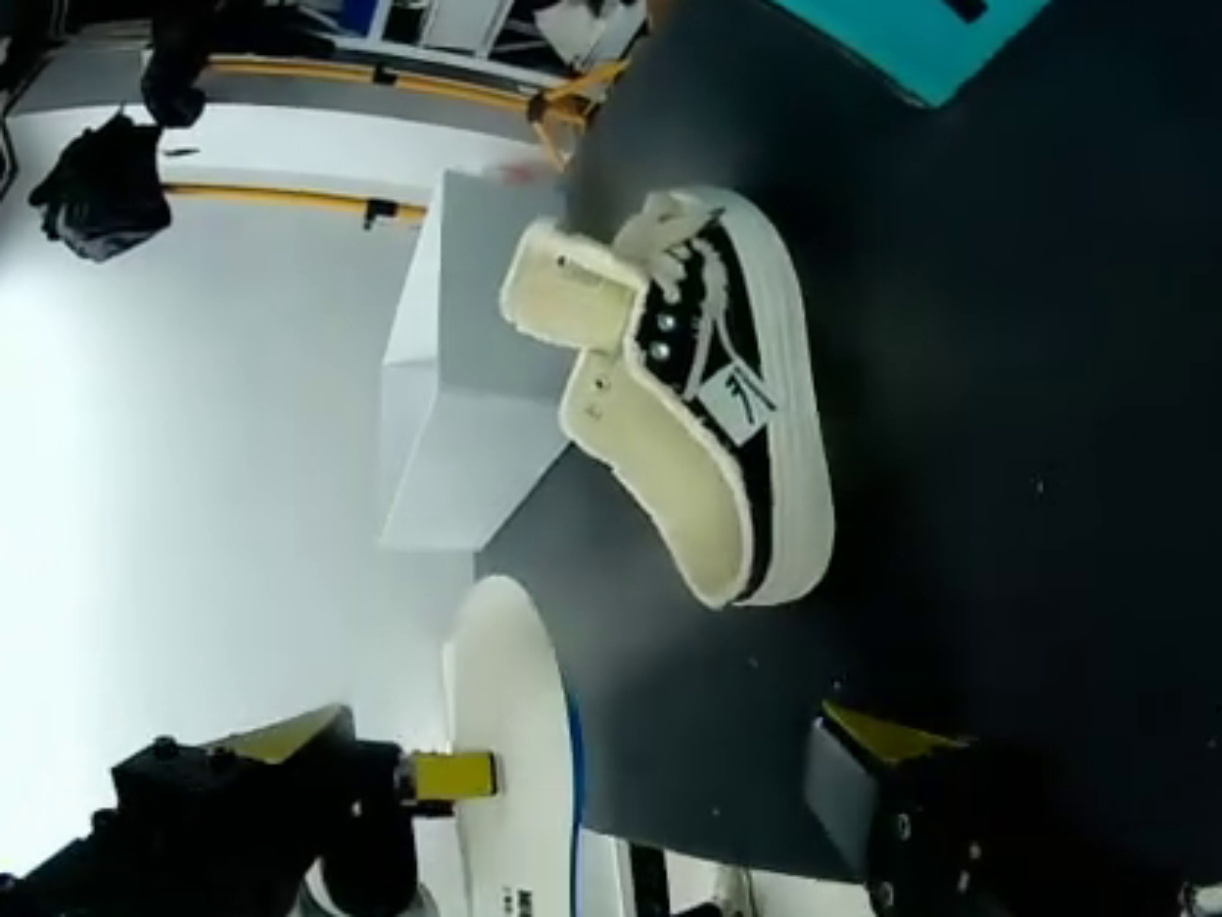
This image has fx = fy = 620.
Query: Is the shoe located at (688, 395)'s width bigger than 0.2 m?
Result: No
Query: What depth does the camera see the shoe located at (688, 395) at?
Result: Looks like 0.274 m.
